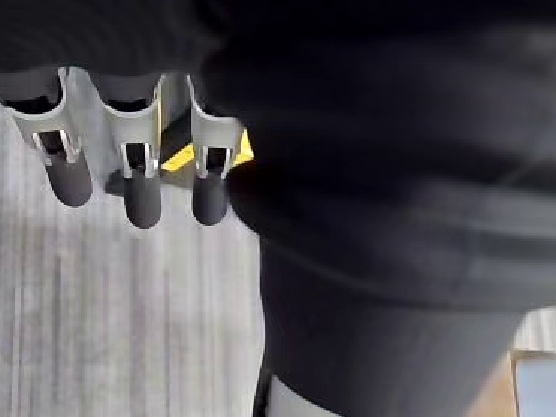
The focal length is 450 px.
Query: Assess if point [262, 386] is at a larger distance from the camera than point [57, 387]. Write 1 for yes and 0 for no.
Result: 0
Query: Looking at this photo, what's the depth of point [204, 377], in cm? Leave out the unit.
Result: 73.2
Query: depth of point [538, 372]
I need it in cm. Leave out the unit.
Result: 106.3
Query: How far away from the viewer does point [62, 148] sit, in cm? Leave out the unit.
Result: 14.6
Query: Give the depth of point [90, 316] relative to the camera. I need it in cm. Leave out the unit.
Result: 63.0
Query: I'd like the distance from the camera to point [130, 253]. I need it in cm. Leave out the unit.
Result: 71.2
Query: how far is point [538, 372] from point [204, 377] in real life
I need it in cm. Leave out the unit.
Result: 80.6
